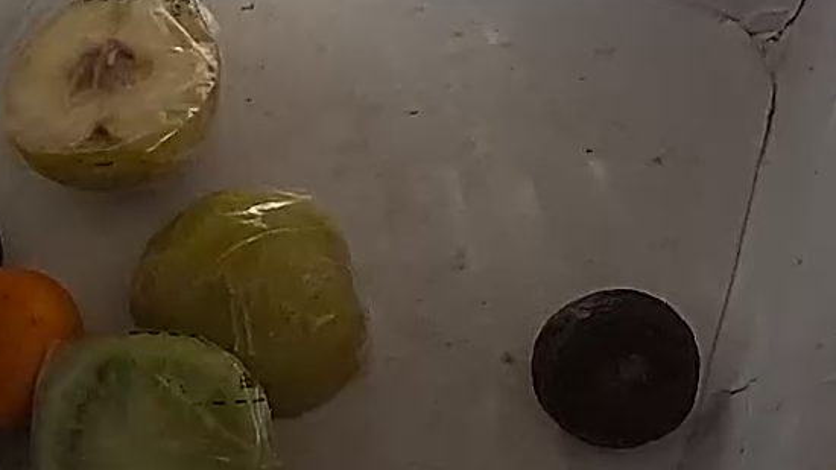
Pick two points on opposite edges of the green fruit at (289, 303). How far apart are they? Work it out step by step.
True span ~ 6.0 cm
Edges: (165, 225), (365, 352)
Span in the image = sqrt((365 - 165)**2 + (352 - 225)**2) = 237 px
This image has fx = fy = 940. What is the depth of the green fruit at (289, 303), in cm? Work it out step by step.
Distance = focal length * true span / span in the image = 940 * 6.0 / 237 = 23.8 cm
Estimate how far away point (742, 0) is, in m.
0.281
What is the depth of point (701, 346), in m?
0.247
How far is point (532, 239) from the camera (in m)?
0.259
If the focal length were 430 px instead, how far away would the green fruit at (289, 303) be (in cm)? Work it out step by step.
Distance = focal length * true span / span in the image = 430 * 6.0 / 237 = 10.9 cm
